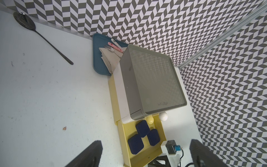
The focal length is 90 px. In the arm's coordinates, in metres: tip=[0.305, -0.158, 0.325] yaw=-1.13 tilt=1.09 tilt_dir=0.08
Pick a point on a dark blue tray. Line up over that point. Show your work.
Dark blue tray: pixel (98, 57)
Going straight down, the gripper lands at: (91, 144)
Offset right in the image ≈ -0.053 m (measured in the arm's xy plane; from this camera angle, the point appears right of the landing spot)
Offset up in the image ≈ 0.333 m
Image right, in the arm's axes = (cos(yaw), sin(yaw)) = (cos(-1.13), sin(-1.13)) = (0.427, -0.904)
Image up, in the arm's axes = (-sin(yaw), cos(yaw)) = (0.904, 0.427)
Move = offset right × image right + offset up × image up = -0.053 × (0.427, -0.904) + 0.333 × (0.904, 0.427) = (0.278, 0.190) m
Target = tip + move = (0.305, -0.158) + (0.278, 0.190) = (0.583, 0.032) m
Length of the move = √(0.278² + 0.190²) = 0.337 m
Lined up before the move (within 0.02 m)? 0.337 ≥ 0.02, so no
